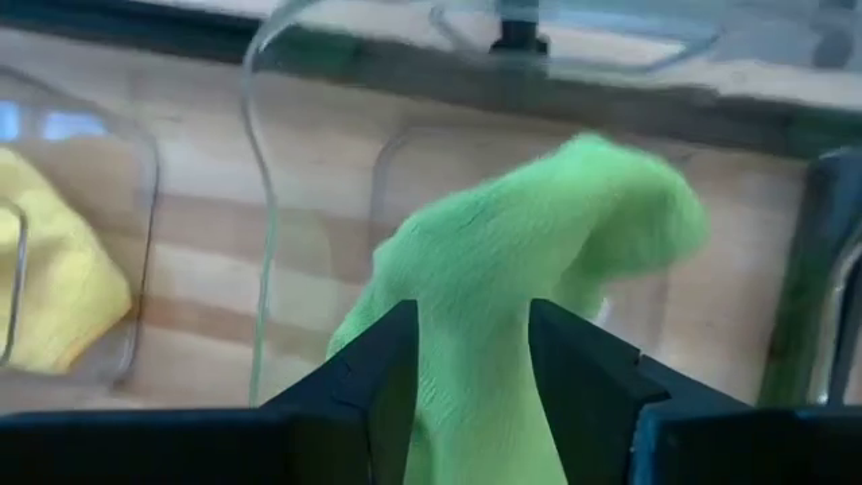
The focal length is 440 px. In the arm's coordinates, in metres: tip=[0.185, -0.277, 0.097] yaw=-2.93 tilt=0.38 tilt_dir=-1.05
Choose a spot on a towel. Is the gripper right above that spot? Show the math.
Towel: at (540, 231)
Spot straight below the gripper: (482, 308)
Gap right in the image ~ 0.016 m
Gap up in the image ~ 0.022 m
Image right, in the arm's axes = (cos(yaw), sin(yaw)) = (cos(-2.93), sin(-2.93)) = (-0.978, -0.210)
Image up, in the arm's axes = (-sin(yaw), cos(yaw)) = (0.210, -0.978)
Move = gap right * image right + gap up * image up = 0.016 * (-0.978, -0.210) + 0.022 * (0.210, -0.978) = (-0.011, -0.025) m
Goal = tip + move = (0.185, -0.277) + (-0.011, -0.025) = (0.174, -0.302) m
Length of the move = sqrt((-0.011)**2 + (-0.025)**2) = 0.027 m
Lined up (within 0.02 m)? 0.027 >= 0.02, so no
